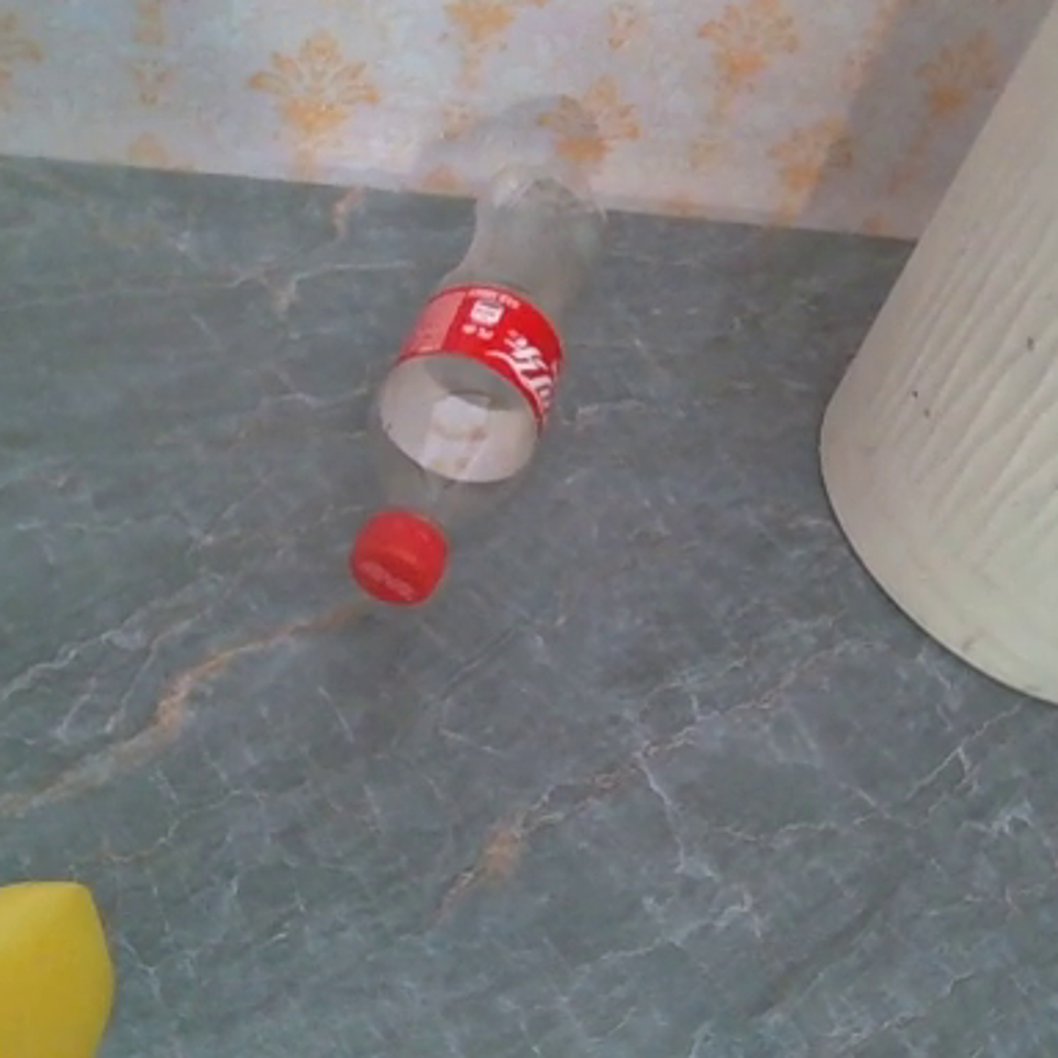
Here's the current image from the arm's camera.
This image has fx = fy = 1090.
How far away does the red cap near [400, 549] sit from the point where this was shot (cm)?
35.1 centimeters, roughly.
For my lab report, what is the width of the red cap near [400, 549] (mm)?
28 millimeters, roughly.
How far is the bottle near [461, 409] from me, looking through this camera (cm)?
39.8 centimeters from the camera.
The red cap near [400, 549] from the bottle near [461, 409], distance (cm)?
It's about 7.1 centimeters.
